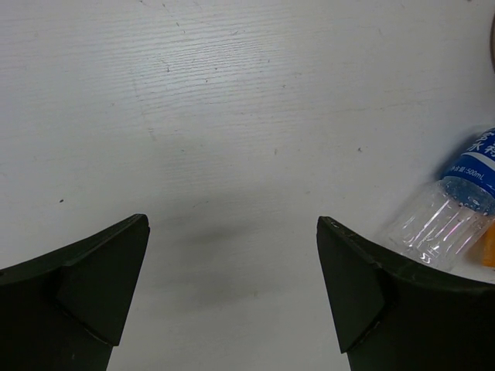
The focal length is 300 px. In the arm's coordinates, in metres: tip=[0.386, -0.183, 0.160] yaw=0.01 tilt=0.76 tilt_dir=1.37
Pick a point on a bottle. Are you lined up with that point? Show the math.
Bottle: pixel (449, 216)
Where the gripper would land if lowered vertically: (207, 183)
Error right in the image ≈ 0.273 m
Error up in the image ≈ -0.043 m
Image right, in the arm's axes = (cos(yaw), sin(yaw)) = (cos(0.01), sin(0.01)) = (1.000, 0.010)
Image up, in the arm's axes = (-sin(yaw), cos(yaw)) = (-0.010, 1.000)
Move = error right * image right + error up * image up = 0.273 * (1.000, 0.010) + (-0.043) * (-0.010, 1.000) = (0.273, -0.040) m
Goal = tip + move = (0.386, -0.183) + (0.273, -0.040) = (0.659, -0.223) m
Distance to move = sqrt(0.273^2 + (-0.040)^2) = 0.276 m
Lined up (within 0.02 m)? 0.276 >= 0.02, so no
